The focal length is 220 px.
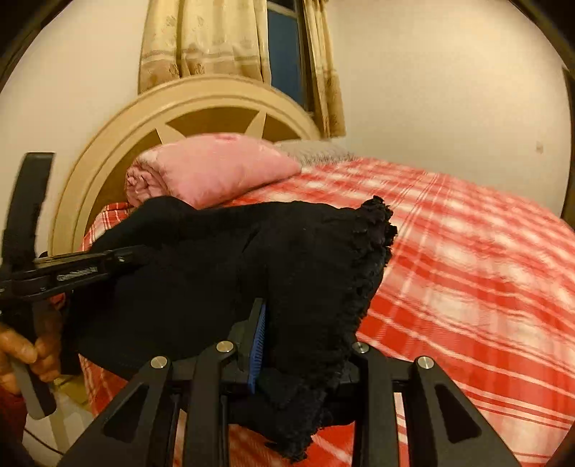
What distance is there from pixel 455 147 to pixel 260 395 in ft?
6.767

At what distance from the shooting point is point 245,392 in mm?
67

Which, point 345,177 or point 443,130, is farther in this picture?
point 443,130

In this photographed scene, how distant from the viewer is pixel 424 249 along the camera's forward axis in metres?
0.381

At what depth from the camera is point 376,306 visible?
0.274 m

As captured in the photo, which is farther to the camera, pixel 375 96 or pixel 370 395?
pixel 375 96

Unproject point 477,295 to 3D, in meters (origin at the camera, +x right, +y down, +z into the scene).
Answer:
(0.307, 0.079, 0.260)

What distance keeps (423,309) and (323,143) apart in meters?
1.156

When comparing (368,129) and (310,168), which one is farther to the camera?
(368,129)

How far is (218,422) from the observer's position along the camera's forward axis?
1.73 inches

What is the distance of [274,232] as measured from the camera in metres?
0.137

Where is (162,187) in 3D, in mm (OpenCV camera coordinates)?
(-337, -158, 506)

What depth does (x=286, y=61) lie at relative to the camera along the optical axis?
1248mm

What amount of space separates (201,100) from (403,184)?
1.007 m

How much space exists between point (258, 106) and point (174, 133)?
21.19 inches

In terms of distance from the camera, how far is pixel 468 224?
467mm

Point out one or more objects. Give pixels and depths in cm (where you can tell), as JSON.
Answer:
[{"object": "pants", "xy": [316, 259], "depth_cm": 11.3}, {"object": "window", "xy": [284, 50]}]

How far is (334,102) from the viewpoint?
4.871 ft
